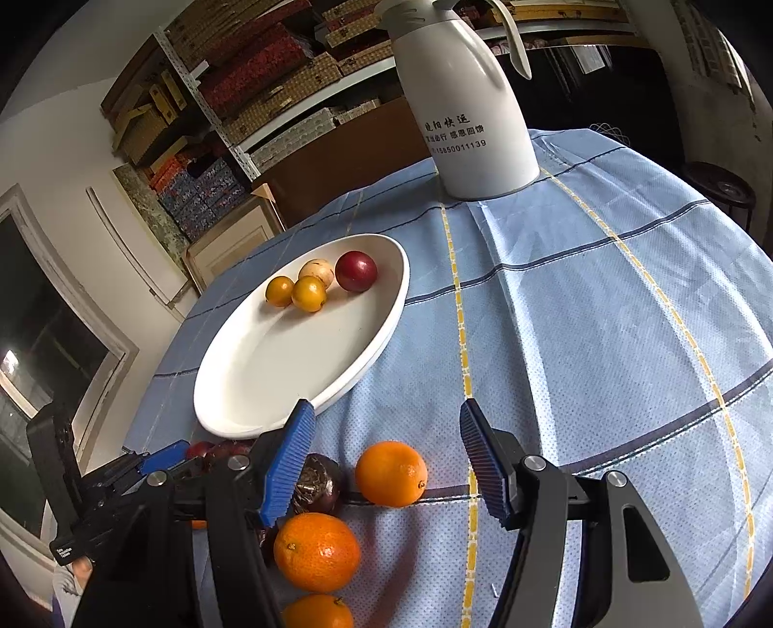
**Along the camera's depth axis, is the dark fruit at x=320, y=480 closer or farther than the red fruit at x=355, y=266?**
closer

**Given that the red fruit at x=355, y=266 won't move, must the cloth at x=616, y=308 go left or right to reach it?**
left

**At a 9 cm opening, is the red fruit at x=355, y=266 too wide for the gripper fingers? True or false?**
false

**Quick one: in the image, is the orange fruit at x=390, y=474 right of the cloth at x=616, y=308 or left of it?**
left

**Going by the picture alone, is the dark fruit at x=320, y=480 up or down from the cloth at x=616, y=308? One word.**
down

